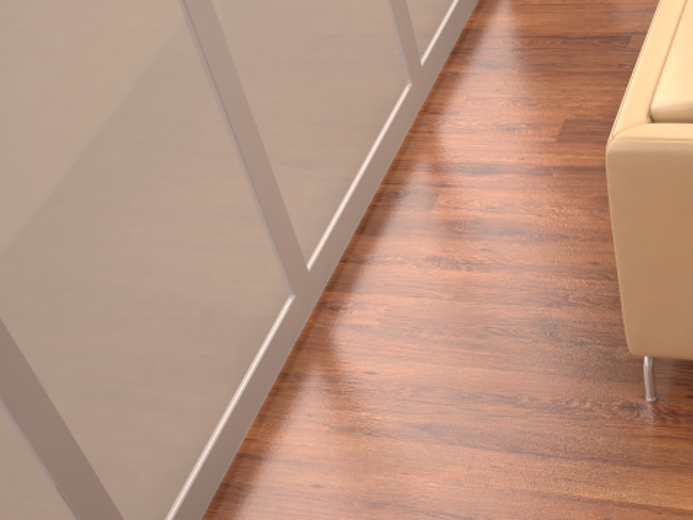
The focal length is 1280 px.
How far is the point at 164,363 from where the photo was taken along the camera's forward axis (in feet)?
10.0

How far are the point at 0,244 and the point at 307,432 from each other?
3.65 feet

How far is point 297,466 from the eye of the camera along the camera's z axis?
329 cm

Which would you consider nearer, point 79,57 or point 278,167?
point 79,57

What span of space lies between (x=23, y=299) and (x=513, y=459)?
1.24 metres

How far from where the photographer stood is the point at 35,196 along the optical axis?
2620 millimetres

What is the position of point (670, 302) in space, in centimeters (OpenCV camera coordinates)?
(74, 10, 290)

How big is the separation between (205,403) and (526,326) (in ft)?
2.94

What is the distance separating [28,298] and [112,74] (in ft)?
1.75

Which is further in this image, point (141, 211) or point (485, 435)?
point (485, 435)

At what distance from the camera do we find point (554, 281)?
3.59m

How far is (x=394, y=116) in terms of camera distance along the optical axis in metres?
4.18

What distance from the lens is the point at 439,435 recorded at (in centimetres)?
325

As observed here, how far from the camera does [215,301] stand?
3246mm

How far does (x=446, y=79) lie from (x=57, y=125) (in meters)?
2.08

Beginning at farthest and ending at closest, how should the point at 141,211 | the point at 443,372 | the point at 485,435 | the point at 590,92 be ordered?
the point at 590,92
the point at 443,372
the point at 485,435
the point at 141,211

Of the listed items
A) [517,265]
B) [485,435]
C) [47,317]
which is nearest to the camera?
[47,317]

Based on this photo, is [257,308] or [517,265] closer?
[257,308]

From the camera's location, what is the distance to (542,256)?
12.1 ft

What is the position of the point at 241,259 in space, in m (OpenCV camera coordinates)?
(-0.26, 0.00, 3.35)

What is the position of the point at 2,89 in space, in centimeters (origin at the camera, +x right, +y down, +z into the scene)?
(-64, -31, 253)

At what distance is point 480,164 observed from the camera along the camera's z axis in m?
4.09

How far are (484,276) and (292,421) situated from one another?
709mm
